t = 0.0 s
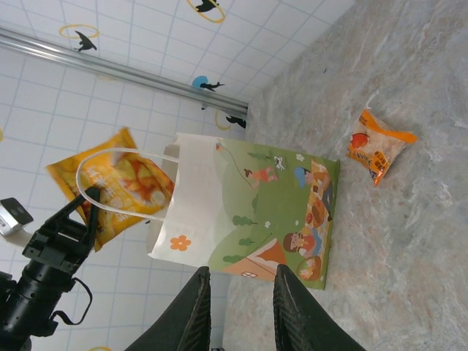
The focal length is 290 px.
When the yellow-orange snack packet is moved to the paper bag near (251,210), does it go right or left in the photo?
left
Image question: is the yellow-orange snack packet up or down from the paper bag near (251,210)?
up
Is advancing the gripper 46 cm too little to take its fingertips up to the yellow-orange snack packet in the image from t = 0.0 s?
no
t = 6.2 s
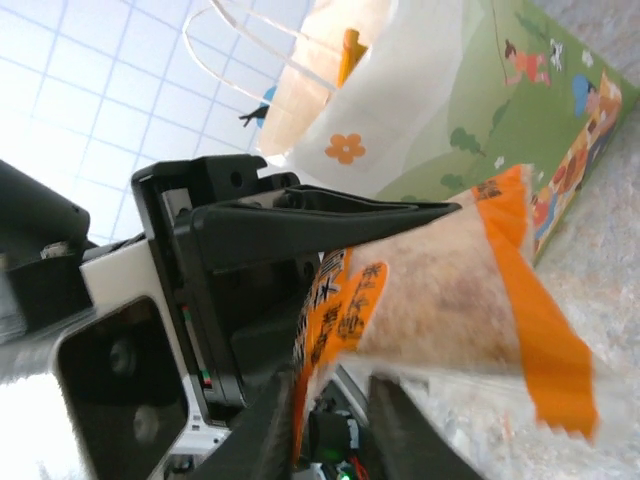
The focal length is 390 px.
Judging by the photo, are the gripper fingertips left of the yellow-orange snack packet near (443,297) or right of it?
left
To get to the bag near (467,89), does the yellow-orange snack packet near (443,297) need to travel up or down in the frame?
up
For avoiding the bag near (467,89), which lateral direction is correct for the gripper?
left
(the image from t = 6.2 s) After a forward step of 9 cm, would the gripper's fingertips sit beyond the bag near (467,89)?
no
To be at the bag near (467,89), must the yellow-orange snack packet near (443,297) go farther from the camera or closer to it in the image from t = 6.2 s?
farther
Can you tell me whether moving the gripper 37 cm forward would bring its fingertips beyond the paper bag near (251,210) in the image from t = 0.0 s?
yes
